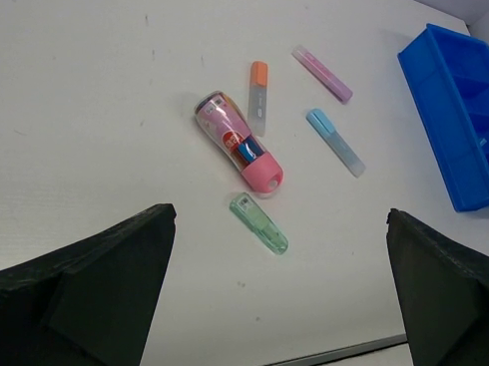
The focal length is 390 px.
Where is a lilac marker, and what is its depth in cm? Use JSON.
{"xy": [301, 54], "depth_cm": 61.7}
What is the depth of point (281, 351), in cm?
41.4
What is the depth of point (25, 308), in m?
0.069
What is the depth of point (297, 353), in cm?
42.1
